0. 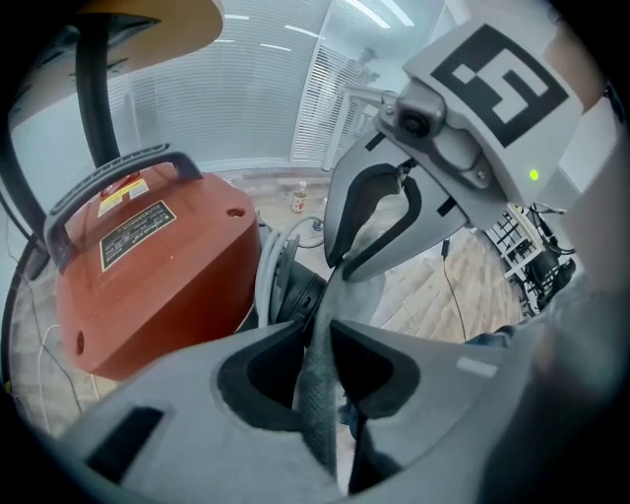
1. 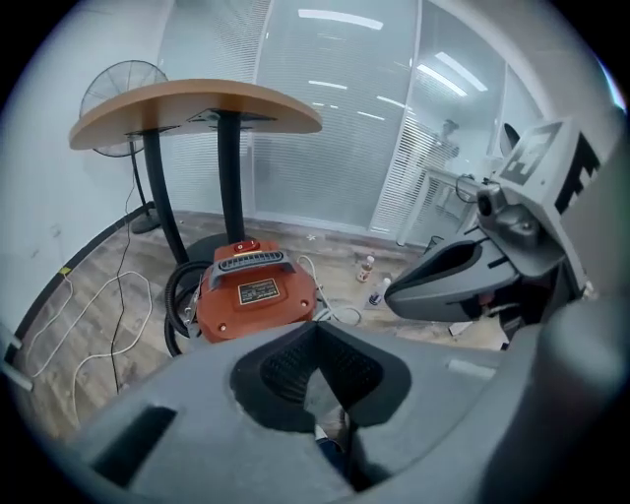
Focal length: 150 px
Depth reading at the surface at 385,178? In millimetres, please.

Estimated at 1071 mm.

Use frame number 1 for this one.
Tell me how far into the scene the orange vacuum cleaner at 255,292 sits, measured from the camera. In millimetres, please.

It's about 217 mm away.

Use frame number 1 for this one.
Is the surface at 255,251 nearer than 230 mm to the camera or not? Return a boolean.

false

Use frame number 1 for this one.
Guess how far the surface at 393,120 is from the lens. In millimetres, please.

The depth is 804 mm.

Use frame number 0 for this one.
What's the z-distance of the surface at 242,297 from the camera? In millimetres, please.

I'd estimate 93 mm.

